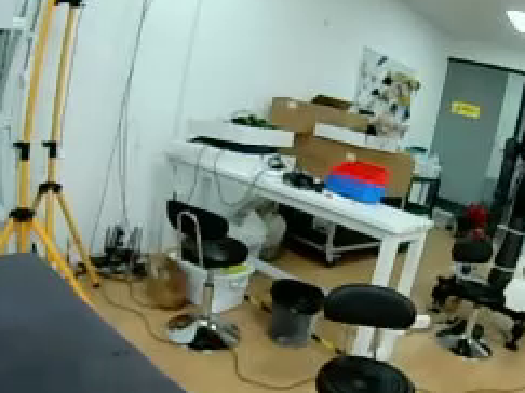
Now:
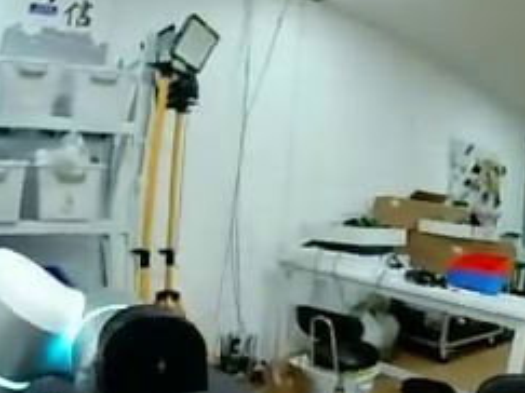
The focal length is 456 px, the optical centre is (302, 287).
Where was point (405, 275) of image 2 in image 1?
[282, 176]
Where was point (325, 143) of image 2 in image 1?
[226, 41]
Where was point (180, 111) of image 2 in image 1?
[73, 5]
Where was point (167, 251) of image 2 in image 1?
[50, 144]
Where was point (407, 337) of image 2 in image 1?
[293, 238]
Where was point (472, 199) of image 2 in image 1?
[378, 109]
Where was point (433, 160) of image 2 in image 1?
[343, 67]
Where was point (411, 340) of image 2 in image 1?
[297, 241]
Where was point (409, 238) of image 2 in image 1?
[298, 141]
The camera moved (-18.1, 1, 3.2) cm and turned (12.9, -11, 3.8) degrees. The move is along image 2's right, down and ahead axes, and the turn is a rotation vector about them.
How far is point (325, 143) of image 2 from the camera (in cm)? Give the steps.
Match in image 1: (226, 41)
Lens distortion: too large to triangulate
Estimated depth: about 286.3 cm
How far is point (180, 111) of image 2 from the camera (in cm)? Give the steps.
Match in image 1: (73, 5)
Lens distortion: too large to triangulate
Estimated depth: about 187.1 cm
